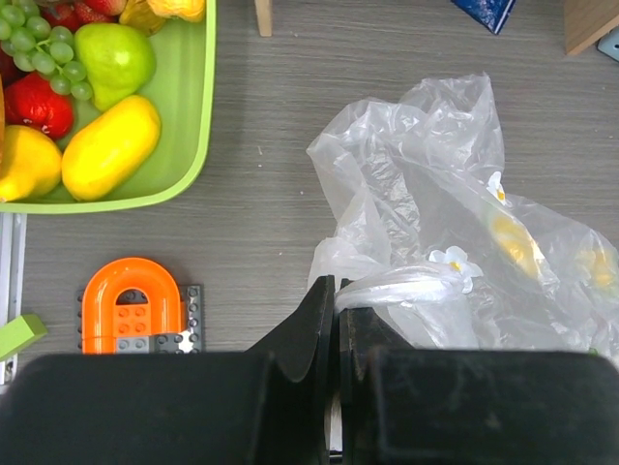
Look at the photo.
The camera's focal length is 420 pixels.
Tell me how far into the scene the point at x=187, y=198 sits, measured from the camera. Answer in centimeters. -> 47.4 centimeters.
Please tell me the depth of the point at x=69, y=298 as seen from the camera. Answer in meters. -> 0.461 meters.
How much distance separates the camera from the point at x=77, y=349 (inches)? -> 18.0 inches.
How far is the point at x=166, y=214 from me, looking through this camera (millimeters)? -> 472 millimeters.
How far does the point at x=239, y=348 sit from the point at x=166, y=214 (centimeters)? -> 16.7 centimeters.
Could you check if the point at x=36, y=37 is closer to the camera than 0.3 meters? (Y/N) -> N.
